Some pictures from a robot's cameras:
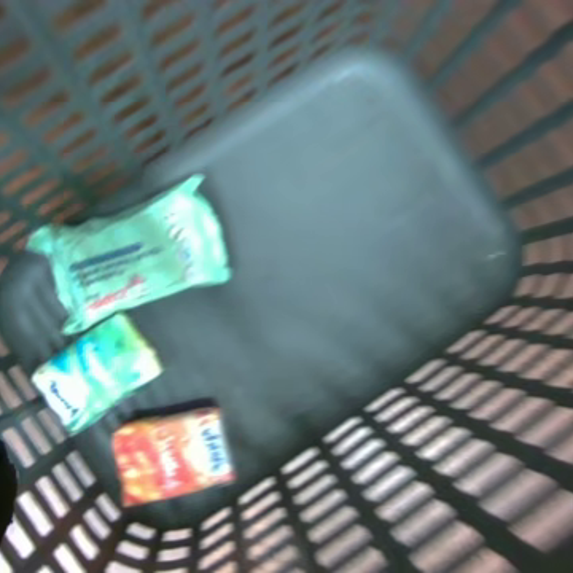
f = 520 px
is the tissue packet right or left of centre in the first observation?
Left

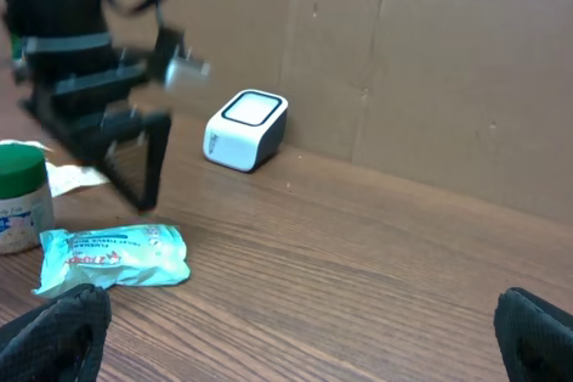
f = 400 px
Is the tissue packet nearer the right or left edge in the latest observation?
Left

